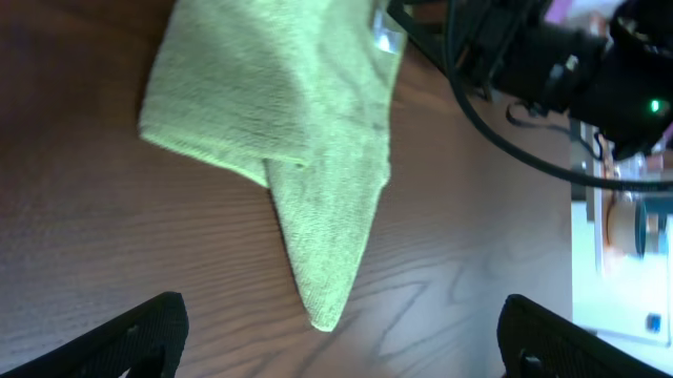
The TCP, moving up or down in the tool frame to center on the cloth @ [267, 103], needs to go 2.9 centimetres up.
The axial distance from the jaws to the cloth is 13.4 centimetres.
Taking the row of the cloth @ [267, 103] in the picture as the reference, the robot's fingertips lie below it.
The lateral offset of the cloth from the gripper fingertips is 4.2 centimetres left.
